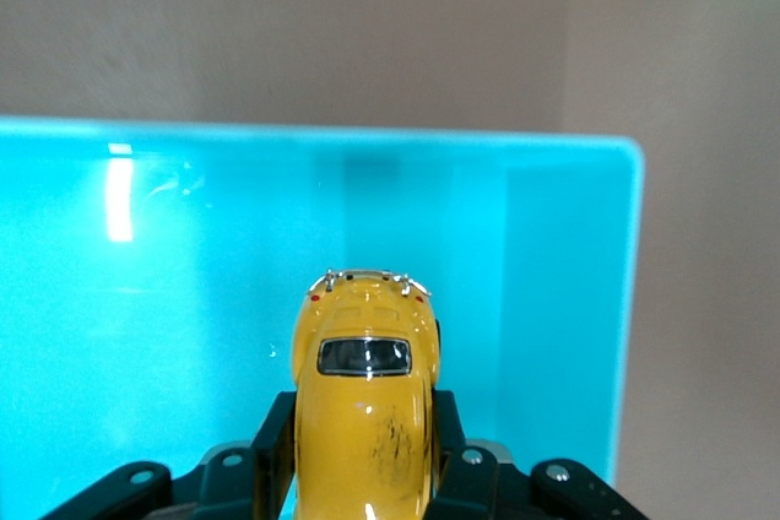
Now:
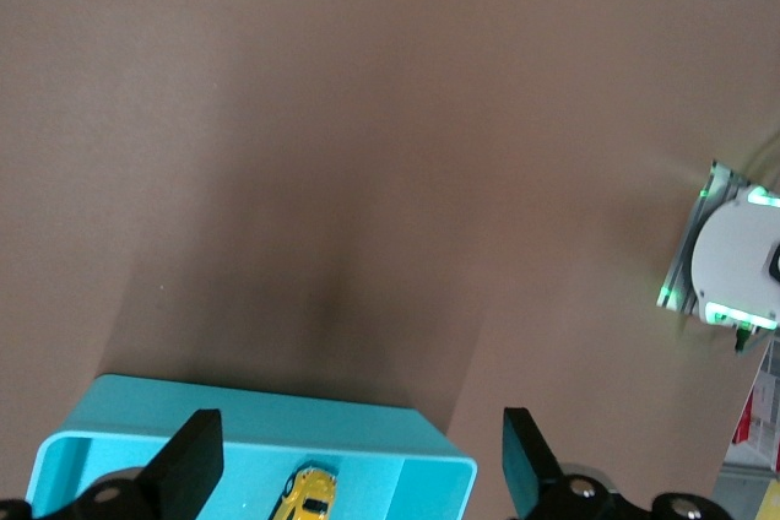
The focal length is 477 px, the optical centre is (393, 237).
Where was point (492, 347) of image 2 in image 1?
[596, 41]
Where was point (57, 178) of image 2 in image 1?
out of view
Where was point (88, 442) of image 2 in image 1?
out of view
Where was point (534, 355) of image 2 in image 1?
[664, 48]
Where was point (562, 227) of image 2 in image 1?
out of view
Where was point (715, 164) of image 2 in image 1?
out of view
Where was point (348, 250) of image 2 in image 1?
out of view
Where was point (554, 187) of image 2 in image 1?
out of view
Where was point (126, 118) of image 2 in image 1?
out of view
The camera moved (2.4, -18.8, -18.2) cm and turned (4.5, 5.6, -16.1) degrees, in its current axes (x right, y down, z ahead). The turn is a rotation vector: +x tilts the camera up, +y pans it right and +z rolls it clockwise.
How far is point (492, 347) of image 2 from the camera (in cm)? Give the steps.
Same point in image 1: (596, 41)
Lens distortion: small
With the camera's turn undone = (596, 41) rotated by (-4.5, -5.6, 16.1) degrees = (577, 143)
Shift in y = 143 − 347 = -204 px
Pixels from centre = 143 − 237 = -94 px
Depth = (focal length × move down − pixels from centre × move ahead) / shift = (477 × (-18.8) − (-94) × (-18.2)) / (-204) = (-8967.6 − 1710.8) / (-204) = -10678.4 / (-204) = 52.3 cm
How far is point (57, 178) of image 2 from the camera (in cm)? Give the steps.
Same point in image 1: out of view, so can't triangulate
Estimated depth ≈ 34.5 cm
